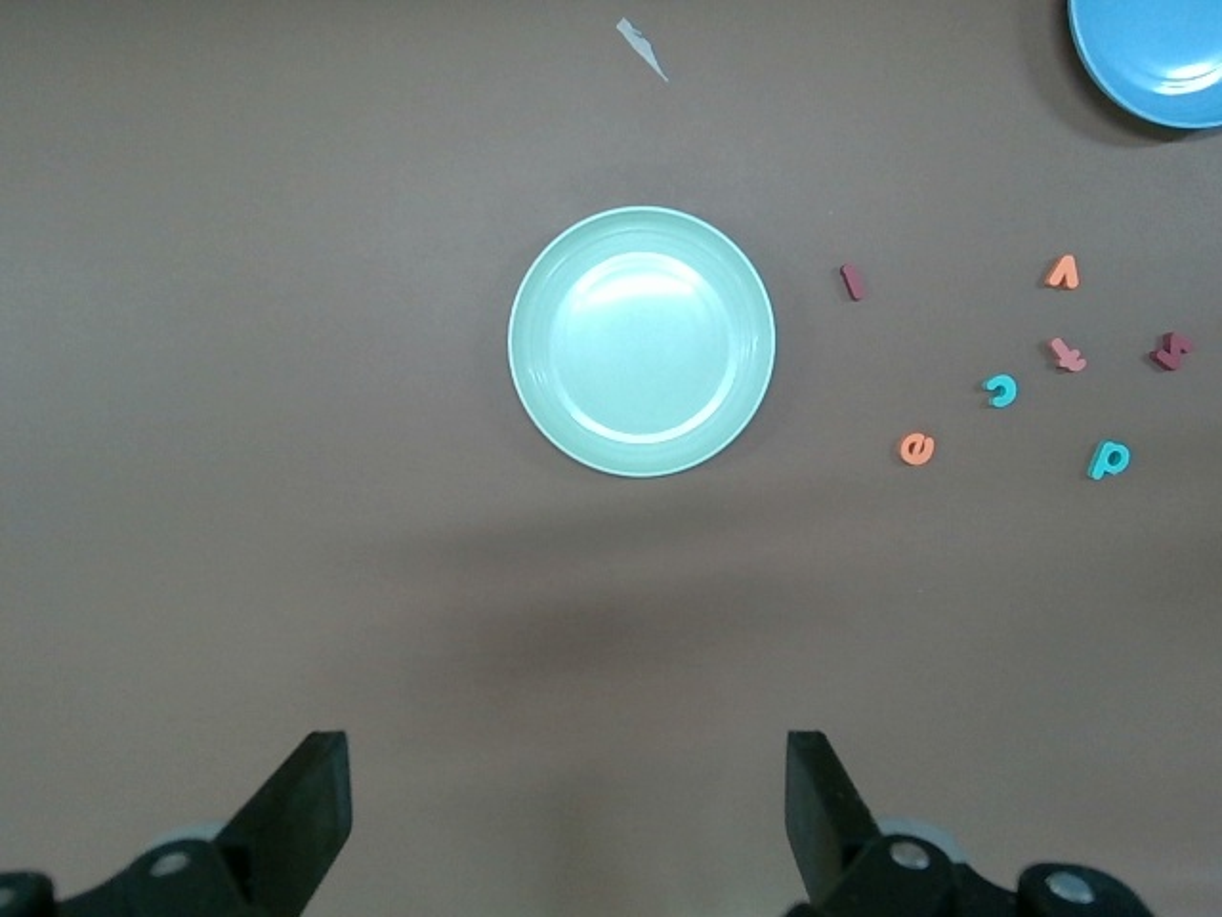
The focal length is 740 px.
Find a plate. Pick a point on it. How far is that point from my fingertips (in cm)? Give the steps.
Where the fingertips would meet: pixel (570, 746), depth: about 16.4 cm
Plate: pixel (642, 329), depth: about 56.3 cm
Ahead = object depth - fingertip depth = 56.3 - 16.4 = 39.9 cm
Right of the fingertips: about 3.0 cm
Down from the fingertips: about -16.7 cm
Total distance = sqrt(ahead^2 + right^2 + down^2) = sqrt(39.9^2 + 3.0^2 + (-16.7)^2) = 43.4 cm
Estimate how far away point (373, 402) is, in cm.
57.3
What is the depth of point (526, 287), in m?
0.542
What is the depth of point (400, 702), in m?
0.611
